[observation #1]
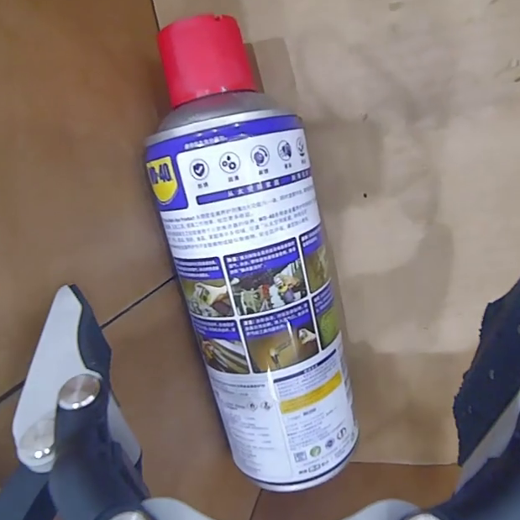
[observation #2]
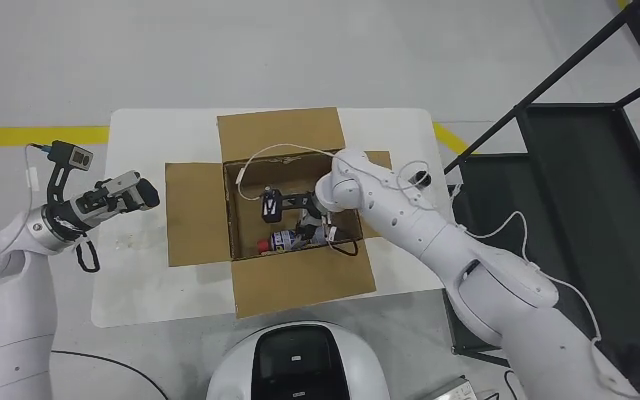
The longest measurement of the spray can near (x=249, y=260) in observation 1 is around 193 millimeters.
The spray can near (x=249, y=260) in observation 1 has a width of 61 millimeters.
